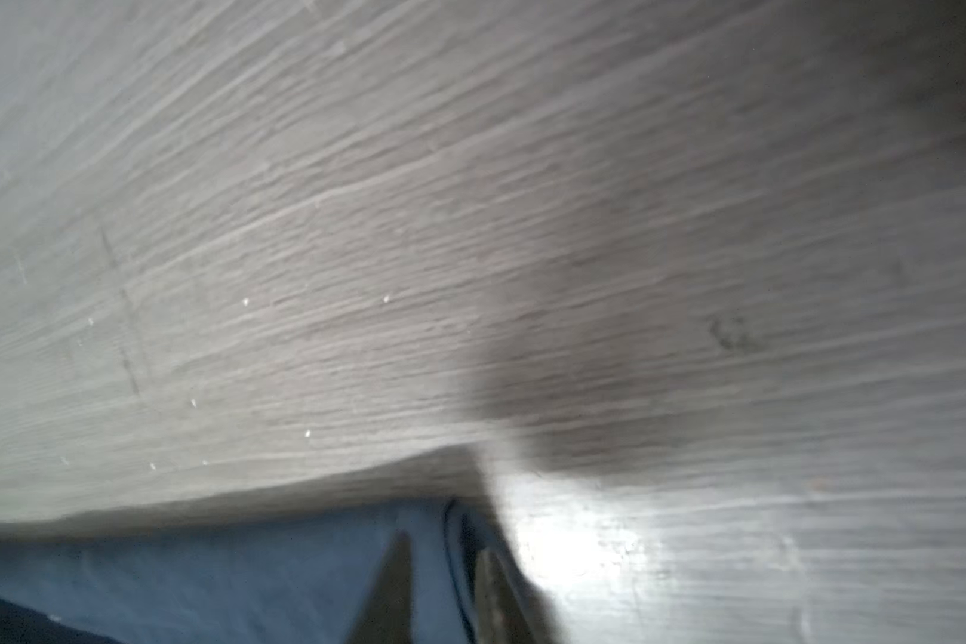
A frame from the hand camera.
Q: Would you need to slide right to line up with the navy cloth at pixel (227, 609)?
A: No.
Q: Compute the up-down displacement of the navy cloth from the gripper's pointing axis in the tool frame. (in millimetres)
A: 74 down
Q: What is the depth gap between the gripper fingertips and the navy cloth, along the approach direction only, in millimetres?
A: 36
